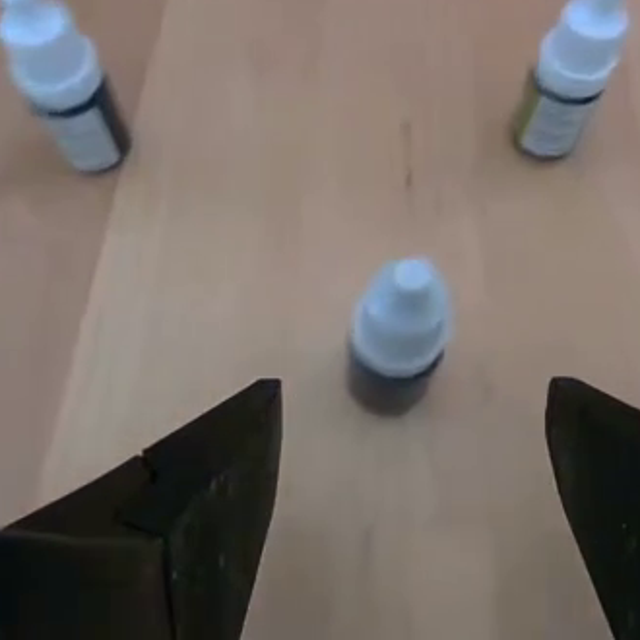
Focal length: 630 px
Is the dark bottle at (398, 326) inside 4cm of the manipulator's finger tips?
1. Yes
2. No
1. Yes
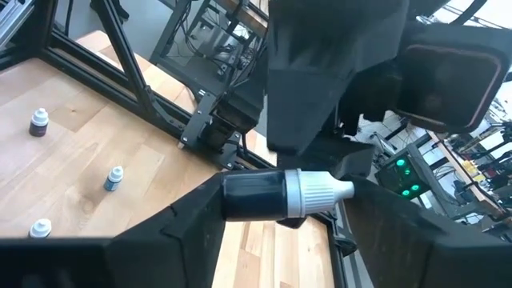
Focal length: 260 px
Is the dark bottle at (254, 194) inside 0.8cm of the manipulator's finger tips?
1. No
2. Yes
1. No
